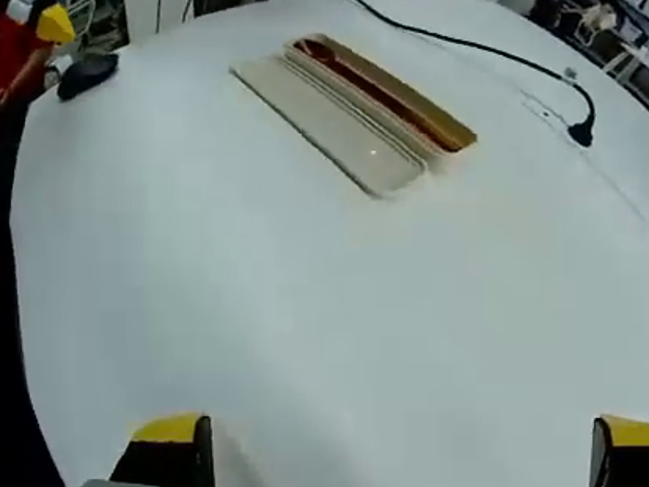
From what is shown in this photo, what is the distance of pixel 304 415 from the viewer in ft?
0.502

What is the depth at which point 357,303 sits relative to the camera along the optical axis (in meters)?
0.188

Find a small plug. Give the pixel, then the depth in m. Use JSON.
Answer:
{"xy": [582, 132], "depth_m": 0.308}

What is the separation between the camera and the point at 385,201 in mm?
231

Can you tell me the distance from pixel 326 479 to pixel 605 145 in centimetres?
51.0

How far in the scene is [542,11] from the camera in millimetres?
2674

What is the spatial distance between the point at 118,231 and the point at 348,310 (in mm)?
173

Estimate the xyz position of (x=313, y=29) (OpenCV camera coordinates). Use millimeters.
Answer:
(-32, -306, 407)

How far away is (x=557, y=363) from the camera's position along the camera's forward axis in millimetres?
168

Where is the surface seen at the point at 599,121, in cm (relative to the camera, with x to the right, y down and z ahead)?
(41.9, -21.3, 37.0)

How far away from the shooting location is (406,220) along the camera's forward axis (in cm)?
22.3

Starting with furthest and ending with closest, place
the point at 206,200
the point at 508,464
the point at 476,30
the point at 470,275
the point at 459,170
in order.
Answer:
1. the point at 476,30
2. the point at 459,170
3. the point at 206,200
4. the point at 470,275
5. the point at 508,464

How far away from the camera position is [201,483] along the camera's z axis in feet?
0.235

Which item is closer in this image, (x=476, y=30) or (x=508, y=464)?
(x=508, y=464)

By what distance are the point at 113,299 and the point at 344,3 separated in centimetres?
58.3

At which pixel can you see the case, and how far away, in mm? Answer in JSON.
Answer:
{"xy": [390, 91], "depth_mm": 294}

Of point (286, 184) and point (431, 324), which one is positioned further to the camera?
point (286, 184)

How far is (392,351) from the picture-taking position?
6.81 inches

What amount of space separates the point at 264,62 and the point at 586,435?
0.454 meters
